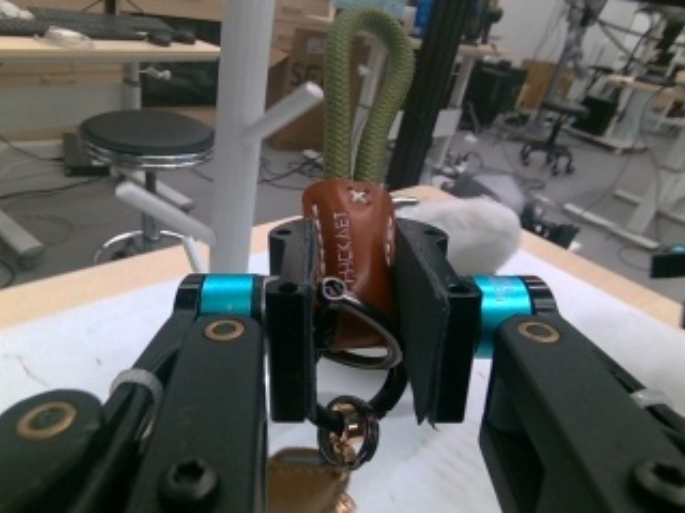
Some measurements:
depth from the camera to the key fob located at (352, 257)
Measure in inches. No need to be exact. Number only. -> 4
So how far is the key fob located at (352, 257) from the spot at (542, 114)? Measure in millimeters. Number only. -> 4095
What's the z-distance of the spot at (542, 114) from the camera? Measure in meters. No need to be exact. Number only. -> 3.73
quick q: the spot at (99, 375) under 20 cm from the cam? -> no
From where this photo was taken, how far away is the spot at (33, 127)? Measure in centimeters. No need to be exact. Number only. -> 158
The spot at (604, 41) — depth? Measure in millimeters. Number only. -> 3368
